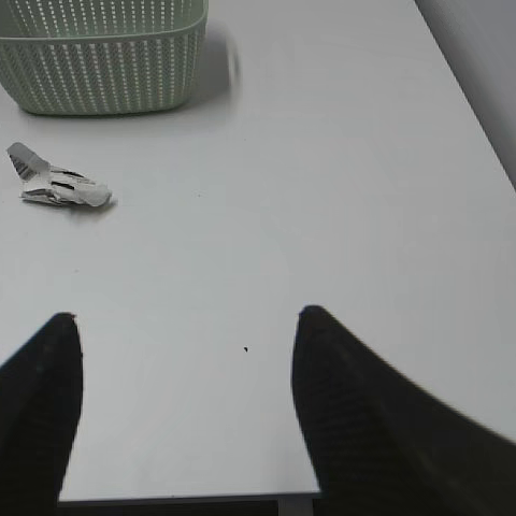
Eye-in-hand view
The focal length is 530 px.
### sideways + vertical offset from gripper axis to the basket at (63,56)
Left by 3.8 inches and up by 1.1 inches.

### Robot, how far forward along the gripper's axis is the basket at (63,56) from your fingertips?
Around 14.7 inches.

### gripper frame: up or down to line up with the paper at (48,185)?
Down.

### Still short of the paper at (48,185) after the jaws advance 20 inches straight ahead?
Nope.

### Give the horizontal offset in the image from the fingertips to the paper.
Left by 4.3 inches.

